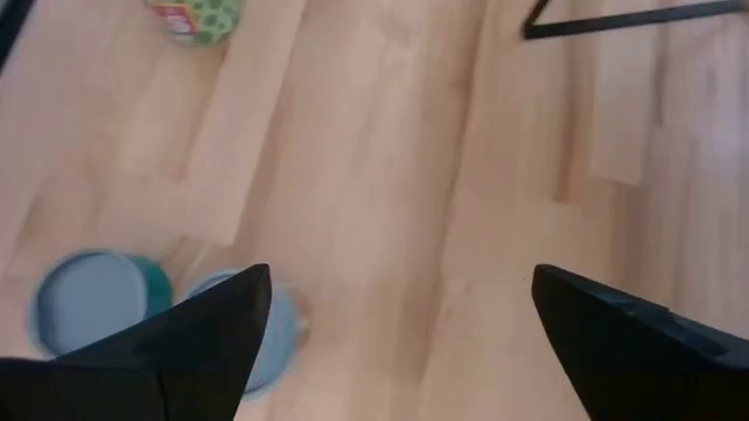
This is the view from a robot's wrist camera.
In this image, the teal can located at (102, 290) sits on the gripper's left.
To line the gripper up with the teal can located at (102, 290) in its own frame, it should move 16.6 cm left and 6.2 cm down.
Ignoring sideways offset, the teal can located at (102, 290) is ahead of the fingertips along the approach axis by 9.0 cm.
